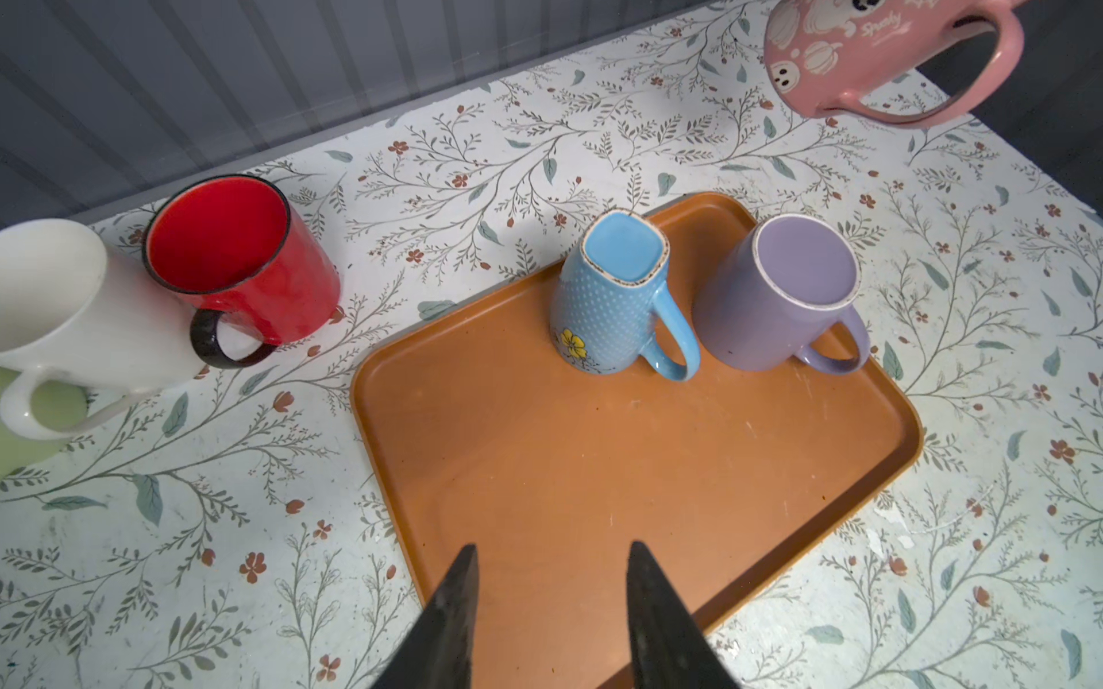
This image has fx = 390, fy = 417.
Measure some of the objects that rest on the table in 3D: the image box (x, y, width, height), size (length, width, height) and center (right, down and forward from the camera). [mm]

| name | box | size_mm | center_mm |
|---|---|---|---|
| red mug | [142, 175, 198, 194] | [118, 88, 87] | [-206, -39, 283] |

